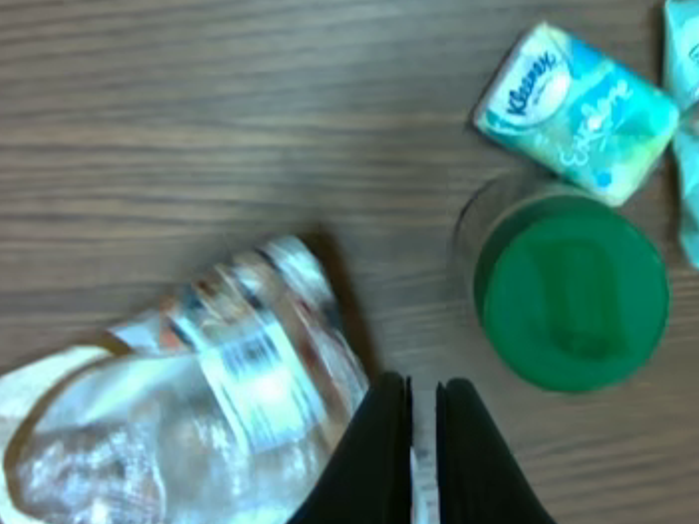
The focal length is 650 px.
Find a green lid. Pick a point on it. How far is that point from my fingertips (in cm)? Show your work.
Where the fingertips would meet: pixel (439, 410), depth: about 9.5 cm
Green lid: pixel (572, 273), depth: about 21.9 cm
Ahead = object depth - fingertip depth = 21.9 - 9.5 = 12.4 cm
Right of the fingertips: about 4.5 cm
Down from the fingertips: about -0.1 cm
Total distance = sqrt(ahead^2 + right^2 + down^2) = sqrt(12.4^2 + 4.5^2 + (-0.1)^2) = 13.2 cm
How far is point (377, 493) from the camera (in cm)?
6.1
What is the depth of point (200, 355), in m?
0.248
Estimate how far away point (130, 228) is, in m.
0.286
